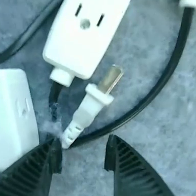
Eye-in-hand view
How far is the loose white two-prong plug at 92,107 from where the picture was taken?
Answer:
I'd say 11.6 centimeters.
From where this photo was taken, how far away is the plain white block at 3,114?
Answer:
The depth is 10.2 centimeters.
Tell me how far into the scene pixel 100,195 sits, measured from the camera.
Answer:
I'd estimate 13.5 centimeters.
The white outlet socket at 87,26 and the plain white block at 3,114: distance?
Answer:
My estimate is 5.9 centimeters.
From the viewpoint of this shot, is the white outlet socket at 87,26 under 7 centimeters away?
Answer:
No
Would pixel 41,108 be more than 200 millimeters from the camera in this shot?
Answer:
No
